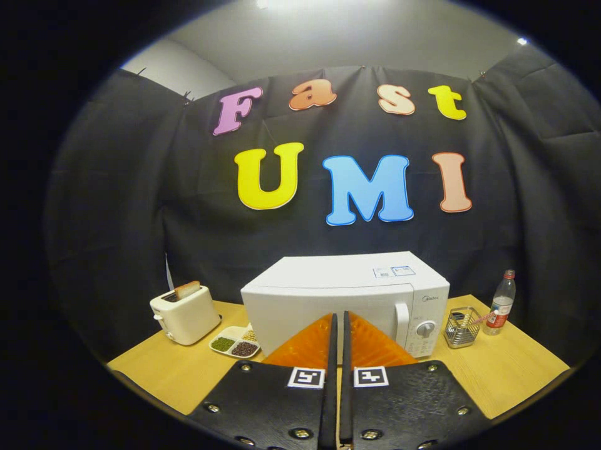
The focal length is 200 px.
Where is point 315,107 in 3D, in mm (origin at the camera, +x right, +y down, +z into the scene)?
(34, -602, 778)

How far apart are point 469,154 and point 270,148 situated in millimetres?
865

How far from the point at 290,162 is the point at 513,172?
962 mm

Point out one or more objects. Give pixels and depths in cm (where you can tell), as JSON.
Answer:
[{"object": "wire basket", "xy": [462, 327]}, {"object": "wooden table", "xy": [519, 369]}, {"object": "clear bottle", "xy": [502, 302]}, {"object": "white microwave", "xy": [344, 300], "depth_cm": 30.6}, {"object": "cream toaster", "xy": [185, 313], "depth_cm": 46.2}]

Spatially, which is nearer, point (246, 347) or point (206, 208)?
point (246, 347)

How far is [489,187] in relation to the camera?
0.56 meters

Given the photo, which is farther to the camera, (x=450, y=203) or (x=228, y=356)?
(x=450, y=203)

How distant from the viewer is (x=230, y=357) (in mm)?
407

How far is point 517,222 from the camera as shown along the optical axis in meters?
0.48

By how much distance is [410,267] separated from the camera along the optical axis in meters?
0.37

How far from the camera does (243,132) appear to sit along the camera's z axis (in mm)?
844

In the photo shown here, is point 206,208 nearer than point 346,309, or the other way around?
point 346,309

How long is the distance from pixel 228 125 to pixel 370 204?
0.80 meters

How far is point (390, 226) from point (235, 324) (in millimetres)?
688

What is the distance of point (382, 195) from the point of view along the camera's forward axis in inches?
27.92

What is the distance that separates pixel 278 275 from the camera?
437mm

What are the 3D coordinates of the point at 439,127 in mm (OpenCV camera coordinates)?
(571, -511, 642)

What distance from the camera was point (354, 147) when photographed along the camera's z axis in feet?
2.41
